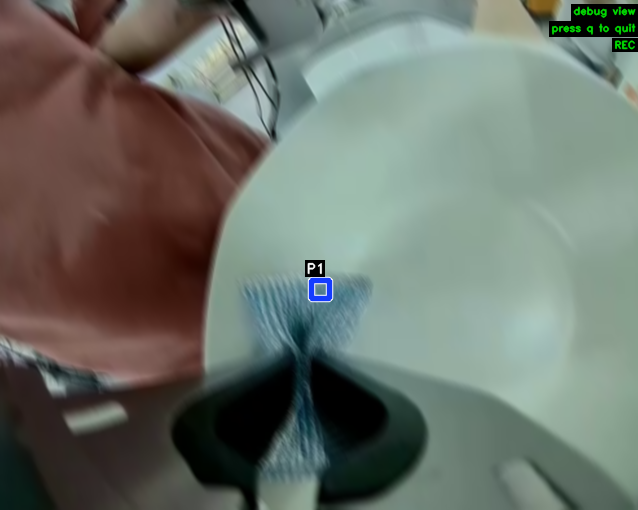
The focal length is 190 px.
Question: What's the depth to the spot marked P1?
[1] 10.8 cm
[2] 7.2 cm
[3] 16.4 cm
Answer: 1

